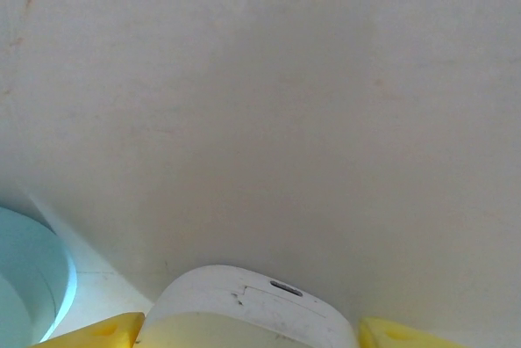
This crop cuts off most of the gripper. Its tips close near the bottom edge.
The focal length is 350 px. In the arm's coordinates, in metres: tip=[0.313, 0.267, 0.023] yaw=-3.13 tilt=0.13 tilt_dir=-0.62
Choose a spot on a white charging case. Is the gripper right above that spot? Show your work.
White charging case: pixel (236, 344)
Spot straight below the gripper: (254, 334)
Error right in the image ≈ -0.002 m
Error up in the image ≈ 0.012 m (as if seen from straight overhead; perspective puts the point's pixel below the landing spot)
Image right, in the arm's axes = (cos(yaw), sin(yaw)) = (cos(-3.13), sin(-3.13)) = (-1.000, -0.012)
Image up, in the arm's axes = (-sin(yaw), cos(yaw)) = (0.012, -1.000)
Move = error right × image right + error up × image up = -0.002 × (-1.000, -0.012) + 0.012 × (0.012, -1.000) = (0.002, -0.012) m
Goal = tip + move = (0.313, 0.267) + (0.002, -0.012) = (0.315, 0.255) m
Distance to move = √(0.002² + (-0.012)²) = 0.012 m
Lined up (within 0.02 m)? 0.012 < 0.02, so yes
